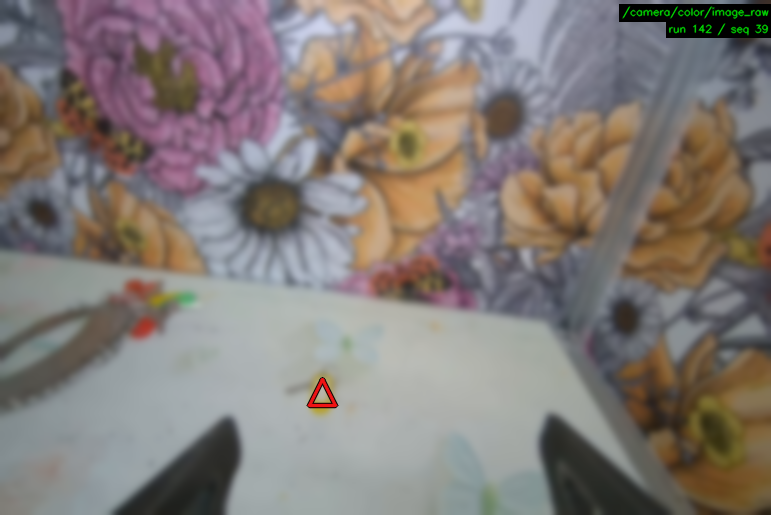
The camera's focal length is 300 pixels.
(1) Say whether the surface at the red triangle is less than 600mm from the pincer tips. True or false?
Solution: true
